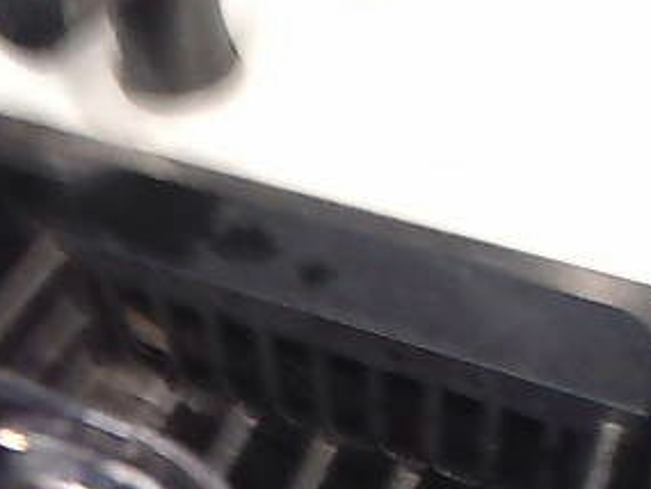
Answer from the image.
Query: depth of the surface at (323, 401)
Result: Roughly 0.355 metres from the viewpoint.
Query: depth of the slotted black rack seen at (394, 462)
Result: Roughly 0.362 metres from the viewpoint.
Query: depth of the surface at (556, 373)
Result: Roughly 0.299 metres from the viewpoint.
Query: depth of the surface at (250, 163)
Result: Roughly 0.379 metres from the viewpoint.
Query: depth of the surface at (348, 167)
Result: Roughly 0.377 metres from the viewpoint.
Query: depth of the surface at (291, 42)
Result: Roughly 0.429 metres from the viewpoint.
